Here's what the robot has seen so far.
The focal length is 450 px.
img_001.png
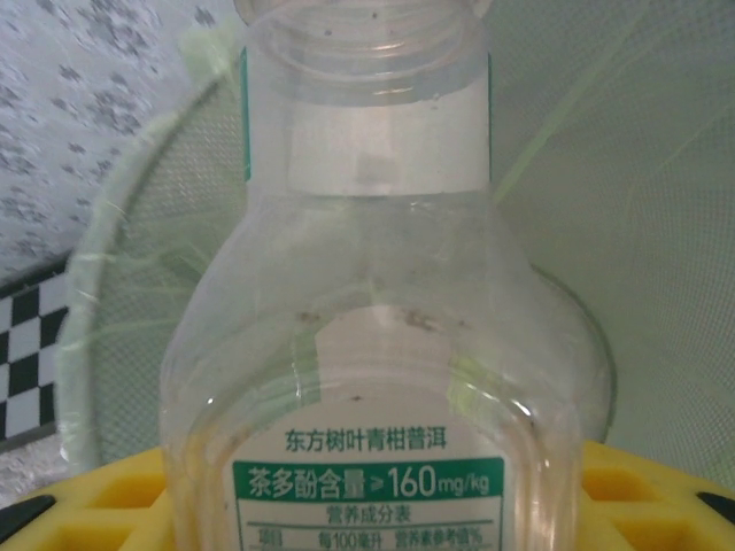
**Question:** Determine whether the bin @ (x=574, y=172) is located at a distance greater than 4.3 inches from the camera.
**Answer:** Yep

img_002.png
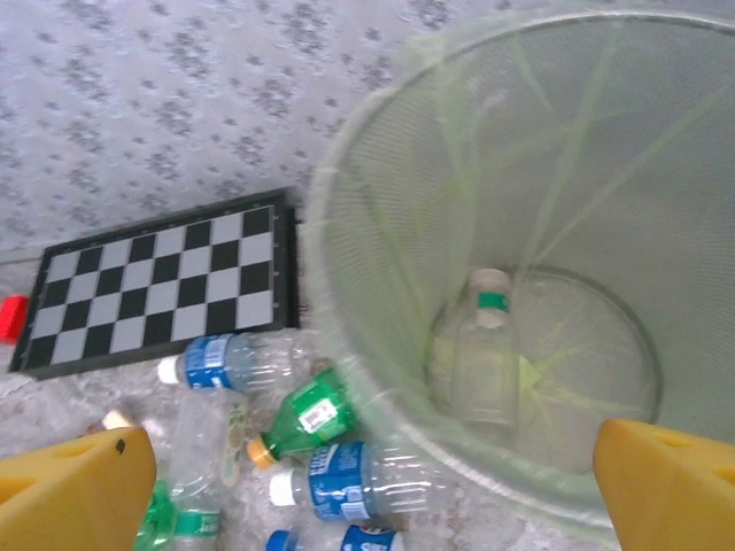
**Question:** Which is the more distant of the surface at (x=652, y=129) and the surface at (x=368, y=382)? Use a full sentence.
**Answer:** Comparing how far the surface at (x=652, y=129) and the surface at (x=368, y=382) are from the camera, the farther is the surface at (x=652, y=129).

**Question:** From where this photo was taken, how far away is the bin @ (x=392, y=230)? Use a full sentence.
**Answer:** The z-distance from the camera to the bin @ (x=392, y=230) is 12.2 inches.

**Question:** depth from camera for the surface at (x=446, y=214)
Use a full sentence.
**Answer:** Along the camera's viewing axis, the surface at (x=446, y=214) is 13.9 inches out.

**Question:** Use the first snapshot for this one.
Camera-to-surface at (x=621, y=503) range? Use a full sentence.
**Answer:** The range from the camera to the surface at (x=621, y=503) is 2.4 inches.

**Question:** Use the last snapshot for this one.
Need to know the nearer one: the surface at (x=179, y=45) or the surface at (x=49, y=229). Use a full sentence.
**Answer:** From the camera's viewpoint, the closer of the surface at (x=179, y=45) and the surface at (x=49, y=229) is the surface at (x=179, y=45).

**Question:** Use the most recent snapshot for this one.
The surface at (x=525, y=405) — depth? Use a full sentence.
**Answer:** The range from the camera to the surface at (x=525, y=405) is 16.7 inches.

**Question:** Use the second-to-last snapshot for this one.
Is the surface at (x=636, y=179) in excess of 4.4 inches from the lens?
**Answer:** Yep

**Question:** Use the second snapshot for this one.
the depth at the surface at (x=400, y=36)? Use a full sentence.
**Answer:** From the lens, the surface at (x=400, y=36) is about 16.0 inches away.

